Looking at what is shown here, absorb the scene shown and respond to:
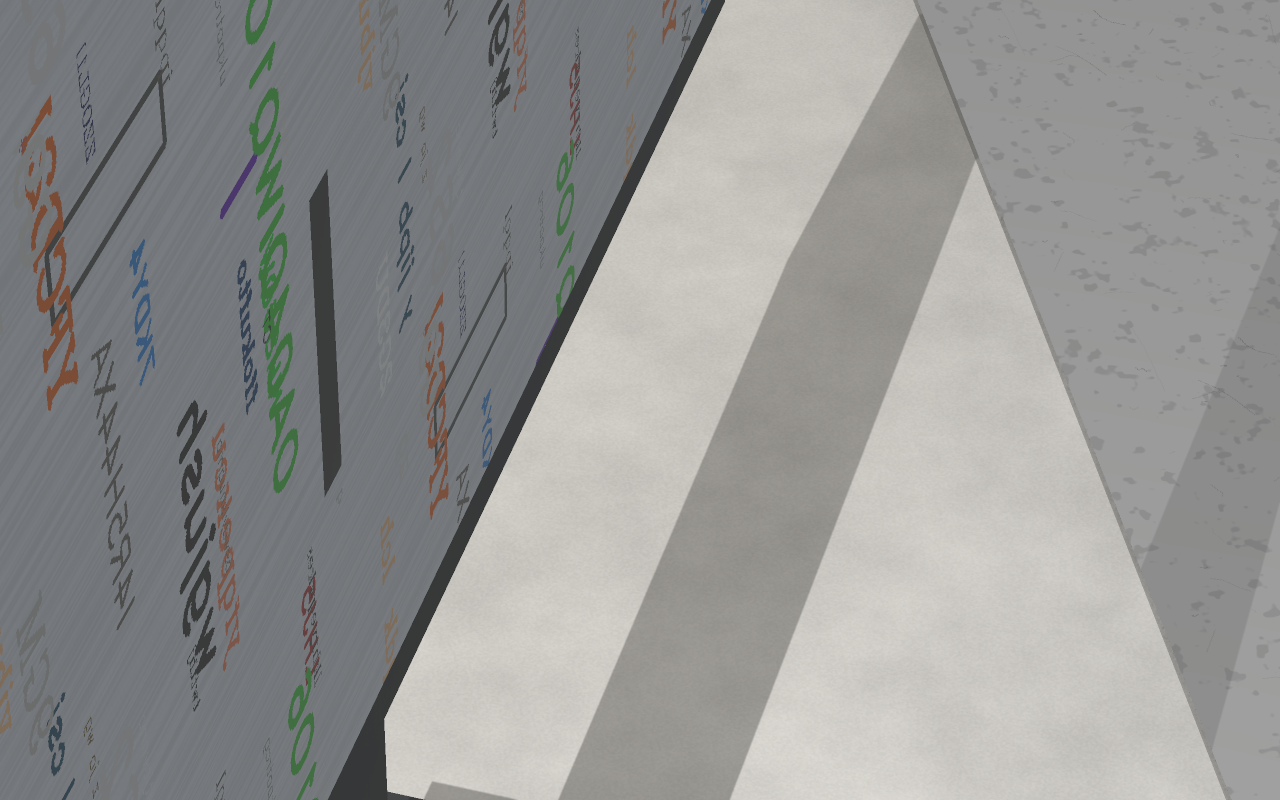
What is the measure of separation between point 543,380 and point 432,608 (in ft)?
0.251

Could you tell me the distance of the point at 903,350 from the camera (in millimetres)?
1207

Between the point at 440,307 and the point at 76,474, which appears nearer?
the point at 76,474

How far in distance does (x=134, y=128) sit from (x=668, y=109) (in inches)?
14.69

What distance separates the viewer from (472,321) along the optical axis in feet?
2.947

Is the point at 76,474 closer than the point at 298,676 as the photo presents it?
Yes

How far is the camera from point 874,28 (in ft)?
4.328

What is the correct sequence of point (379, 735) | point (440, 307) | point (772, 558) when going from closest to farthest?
point (440, 307), point (379, 735), point (772, 558)

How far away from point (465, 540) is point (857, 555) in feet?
0.772

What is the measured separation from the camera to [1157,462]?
2090 millimetres

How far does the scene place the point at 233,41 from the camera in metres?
0.716

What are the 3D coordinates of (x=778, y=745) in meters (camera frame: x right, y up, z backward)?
(0.034, -0.084, -1.093)

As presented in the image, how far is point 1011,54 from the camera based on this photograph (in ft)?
7.652

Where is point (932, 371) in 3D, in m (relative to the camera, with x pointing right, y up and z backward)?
(0.078, 0.008, -1.201)

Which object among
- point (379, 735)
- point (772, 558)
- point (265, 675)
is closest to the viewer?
point (265, 675)

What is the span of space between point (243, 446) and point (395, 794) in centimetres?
31.5

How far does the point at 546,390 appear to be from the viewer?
1.194m

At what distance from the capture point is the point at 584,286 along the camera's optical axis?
3.251 ft

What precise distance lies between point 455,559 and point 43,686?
24.5cm

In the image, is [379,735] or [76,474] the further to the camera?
[379,735]

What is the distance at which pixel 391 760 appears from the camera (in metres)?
1.089

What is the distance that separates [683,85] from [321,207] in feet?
0.922

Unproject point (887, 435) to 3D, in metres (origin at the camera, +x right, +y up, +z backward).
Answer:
(0.065, -0.009, -1.181)
